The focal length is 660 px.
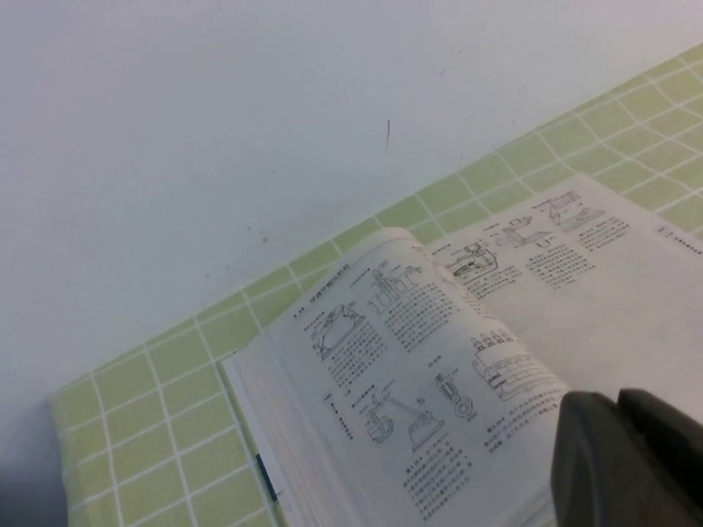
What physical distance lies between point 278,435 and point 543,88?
1.493ft

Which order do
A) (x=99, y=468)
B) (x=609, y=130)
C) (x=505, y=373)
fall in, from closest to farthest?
(x=505, y=373)
(x=99, y=468)
(x=609, y=130)

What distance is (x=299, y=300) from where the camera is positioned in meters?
0.597

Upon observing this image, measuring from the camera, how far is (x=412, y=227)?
66.1 centimetres

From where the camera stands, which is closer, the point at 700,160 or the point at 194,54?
the point at 194,54

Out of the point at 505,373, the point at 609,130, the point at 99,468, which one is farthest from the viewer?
the point at 609,130

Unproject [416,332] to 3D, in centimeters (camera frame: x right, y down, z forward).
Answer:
(5.1, 4.4, 48.8)

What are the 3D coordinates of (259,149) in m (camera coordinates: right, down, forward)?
(-0.077, -0.107, 0.581)

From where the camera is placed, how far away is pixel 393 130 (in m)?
0.641

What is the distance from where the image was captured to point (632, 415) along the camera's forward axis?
0.099m

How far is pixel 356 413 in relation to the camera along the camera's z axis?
0.483 metres

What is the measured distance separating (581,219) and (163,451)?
410 millimetres

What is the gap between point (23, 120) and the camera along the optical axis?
0.470 metres

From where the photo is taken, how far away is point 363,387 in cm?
49.3

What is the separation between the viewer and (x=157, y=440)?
0.544 m

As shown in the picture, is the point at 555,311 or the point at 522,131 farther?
the point at 522,131

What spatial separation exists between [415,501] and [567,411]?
0.332m

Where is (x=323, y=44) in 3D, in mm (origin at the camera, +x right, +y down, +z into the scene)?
(-20, -189, 552)

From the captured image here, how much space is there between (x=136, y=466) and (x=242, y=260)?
0.209 metres

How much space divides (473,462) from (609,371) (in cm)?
12.4

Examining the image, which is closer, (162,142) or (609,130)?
(162,142)

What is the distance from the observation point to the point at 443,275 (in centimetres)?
51.9

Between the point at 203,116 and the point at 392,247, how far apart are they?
18.8cm
